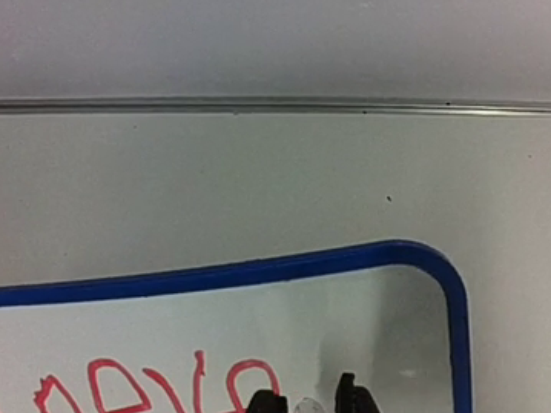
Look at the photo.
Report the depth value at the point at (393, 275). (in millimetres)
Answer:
Somewhere near 145 mm.
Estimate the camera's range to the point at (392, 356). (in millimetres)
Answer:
The point at (392, 356) sits about 152 mm away.
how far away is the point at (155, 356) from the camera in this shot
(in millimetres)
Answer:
Maybe 159 mm.
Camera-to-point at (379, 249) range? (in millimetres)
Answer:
About 143 mm.
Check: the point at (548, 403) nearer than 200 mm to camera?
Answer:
no
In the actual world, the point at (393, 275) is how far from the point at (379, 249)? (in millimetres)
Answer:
My estimate is 9 mm.
